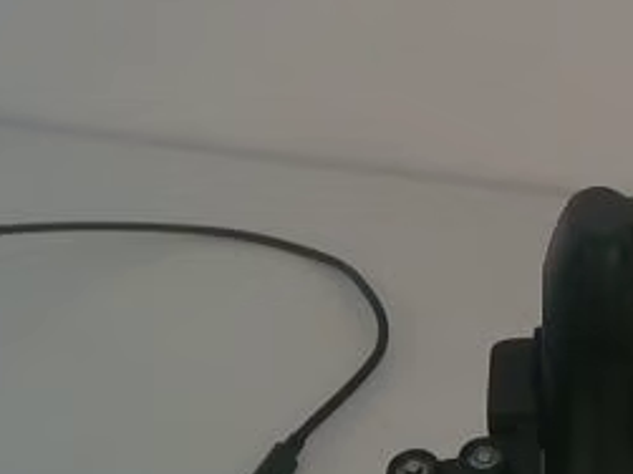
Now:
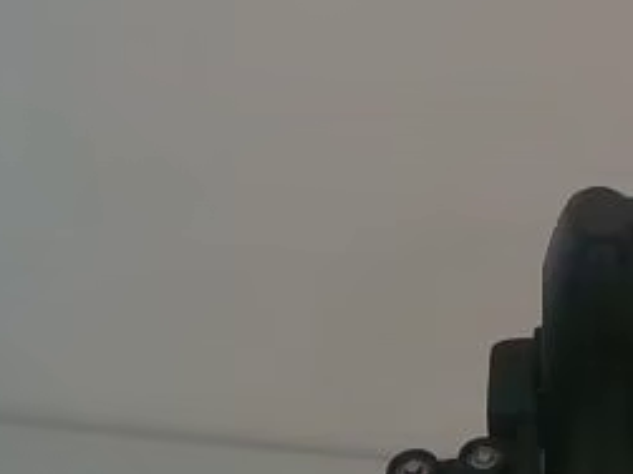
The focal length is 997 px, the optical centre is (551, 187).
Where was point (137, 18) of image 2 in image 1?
out of view
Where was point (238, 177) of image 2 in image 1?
out of view
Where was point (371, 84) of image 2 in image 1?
out of view
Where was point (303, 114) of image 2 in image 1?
out of view
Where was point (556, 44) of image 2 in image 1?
out of view
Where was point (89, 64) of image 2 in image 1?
out of view
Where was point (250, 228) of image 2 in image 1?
out of view
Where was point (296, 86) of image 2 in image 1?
out of view
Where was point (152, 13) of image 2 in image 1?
out of view
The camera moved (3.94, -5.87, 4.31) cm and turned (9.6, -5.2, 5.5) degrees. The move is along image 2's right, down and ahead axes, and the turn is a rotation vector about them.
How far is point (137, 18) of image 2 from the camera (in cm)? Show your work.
Match in image 1: out of view, so can't triangulate
Depth ≈ 49.5 cm
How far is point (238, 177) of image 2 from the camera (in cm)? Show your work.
Match in image 1: out of view, so can't triangulate
Depth ≈ 50.8 cm
